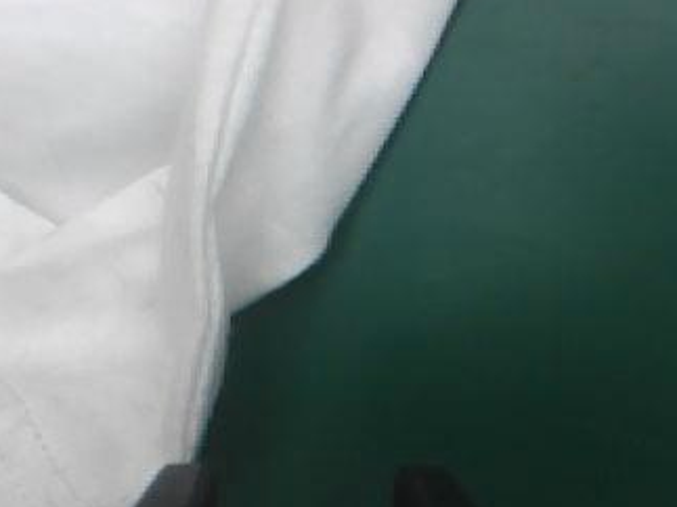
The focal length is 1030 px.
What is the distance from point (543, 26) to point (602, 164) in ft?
0.069

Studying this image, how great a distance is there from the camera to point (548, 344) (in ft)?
0.500

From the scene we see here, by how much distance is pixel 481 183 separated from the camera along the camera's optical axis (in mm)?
153

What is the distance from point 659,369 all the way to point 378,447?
0.044m

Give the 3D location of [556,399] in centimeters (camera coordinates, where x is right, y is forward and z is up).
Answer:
(3.2, 15.3, -2.1)

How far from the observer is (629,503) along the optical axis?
151mm

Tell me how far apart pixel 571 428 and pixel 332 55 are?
0.064 m

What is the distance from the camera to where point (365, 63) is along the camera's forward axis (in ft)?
0.496

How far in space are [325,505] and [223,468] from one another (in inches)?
0.74

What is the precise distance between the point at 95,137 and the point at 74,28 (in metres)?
0.017

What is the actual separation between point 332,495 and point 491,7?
3.12 inches

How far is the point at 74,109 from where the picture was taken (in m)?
0.165

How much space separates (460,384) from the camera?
15.7cm

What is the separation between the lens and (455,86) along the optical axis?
152 mm

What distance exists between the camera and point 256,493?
170mm

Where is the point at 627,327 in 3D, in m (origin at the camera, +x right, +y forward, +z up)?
(0.041, 0.148, -0.011)

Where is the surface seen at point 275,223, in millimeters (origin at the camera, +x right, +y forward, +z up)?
(-9, 154, 5)

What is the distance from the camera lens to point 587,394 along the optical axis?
15.1cm
